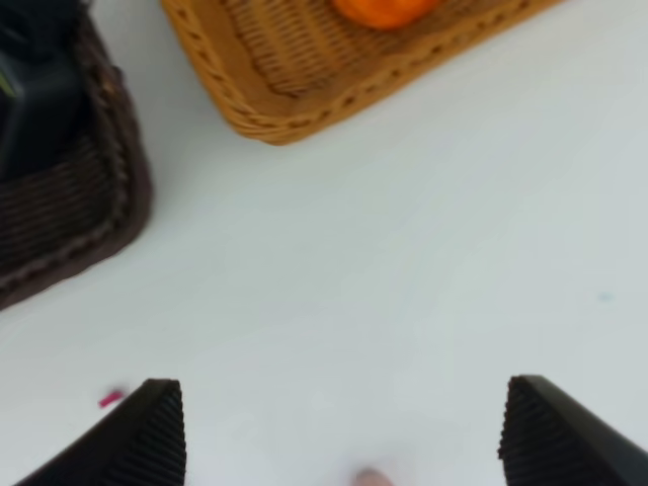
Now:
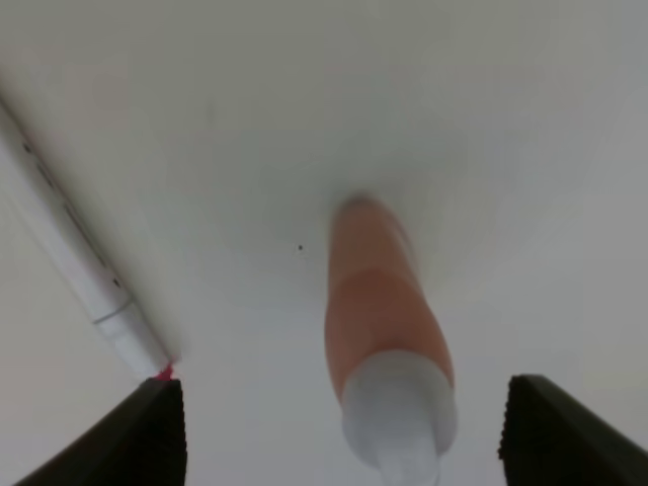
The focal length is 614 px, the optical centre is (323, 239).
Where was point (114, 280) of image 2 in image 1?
out of view
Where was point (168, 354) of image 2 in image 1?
out of view
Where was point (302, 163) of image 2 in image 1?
[344, 460]
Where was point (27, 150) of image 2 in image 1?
hidden
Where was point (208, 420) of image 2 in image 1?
out of view
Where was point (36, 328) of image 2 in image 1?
out of view
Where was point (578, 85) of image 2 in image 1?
[505, 401]
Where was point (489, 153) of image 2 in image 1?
[459, 446]
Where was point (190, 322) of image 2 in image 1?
out of view
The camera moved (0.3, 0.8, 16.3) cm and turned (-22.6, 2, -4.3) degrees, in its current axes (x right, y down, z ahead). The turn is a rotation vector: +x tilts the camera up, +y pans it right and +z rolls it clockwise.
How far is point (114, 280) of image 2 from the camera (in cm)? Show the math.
Same point in image 1: out of view, so can't triangulate
Estimated depth ≈ 23.9 cm
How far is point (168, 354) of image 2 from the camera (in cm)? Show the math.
Same point in image 1: out of view, so can't triangulate
Estimated depth ≈ 25.0 cm
